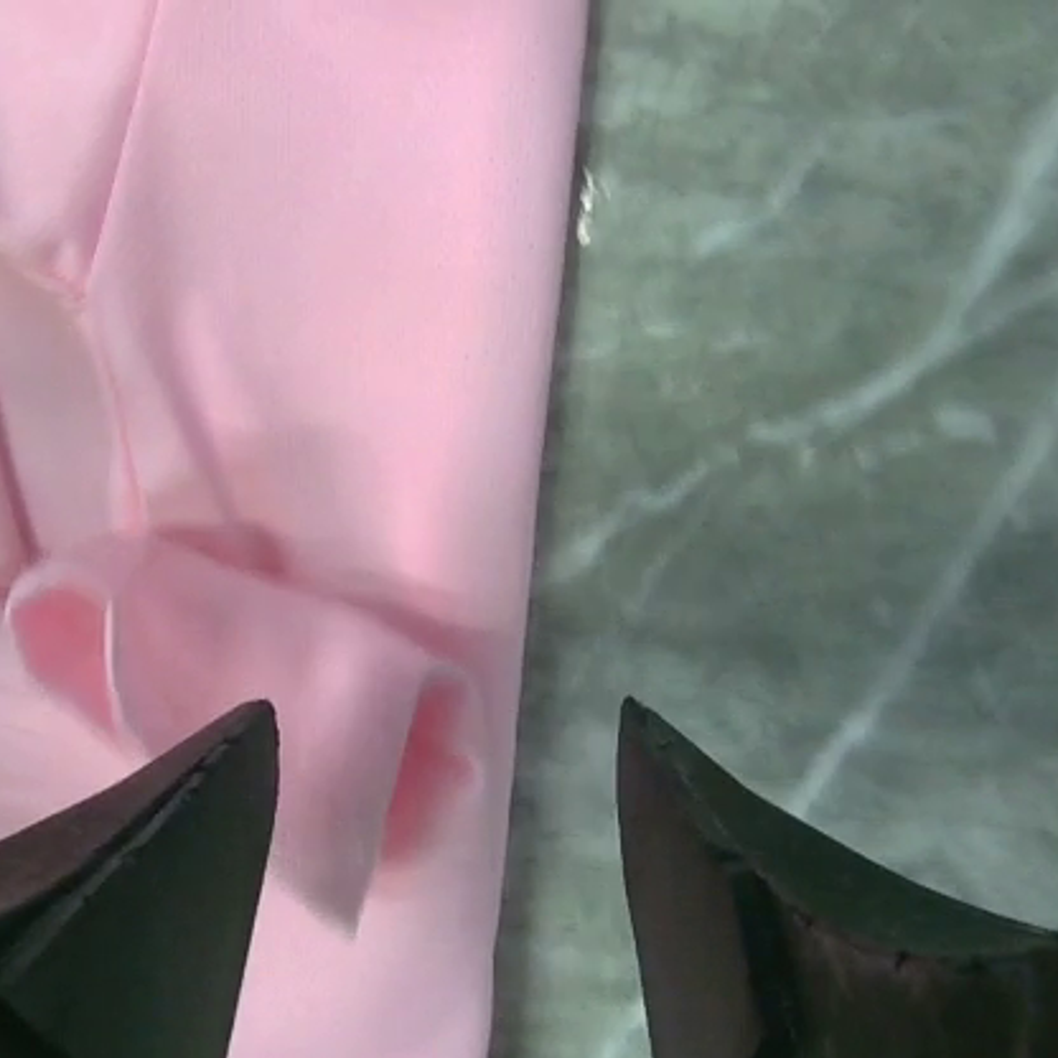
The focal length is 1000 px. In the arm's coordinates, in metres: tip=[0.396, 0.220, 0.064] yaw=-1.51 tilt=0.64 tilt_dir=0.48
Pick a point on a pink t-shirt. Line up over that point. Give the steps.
Pink t-shirt: pixel (97, 342)
Where the gripper would land: (512, 646)
Offset right in the image ≈ -0.075 m
Offset up in the image ≈ 0.054 m
Image right, in the arm's axes = (cos(yaw), sin(yaw)) = (cos(-1.51), sin(-1.51)) = (0.061, -0.998)
Image up, in the arm's axes = (-sin(yaw), cos(yaw)) = (0.998, 0.061)
Move = offset right · image right + offset up · image up = -0.075 · (0.061, -0.998) + 0.054 · (0.998, 0.061) = (0.049, 0.078) m
Goal = tip + move = (0.396, 0.220) + (0.049, 0.078) = (0.445, 0.298) m
Distance to move = √(0.049² + 0.078²) = 0.092 m
Lined up before the move (within 0.02 m)? 0.092 ≥ 0.02, so no
